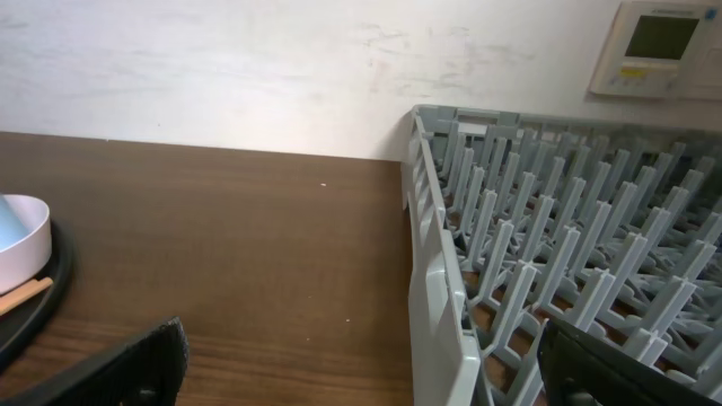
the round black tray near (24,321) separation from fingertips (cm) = 33
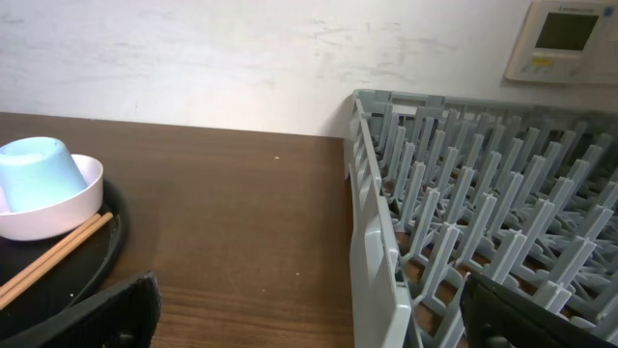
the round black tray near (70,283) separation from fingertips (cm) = 30
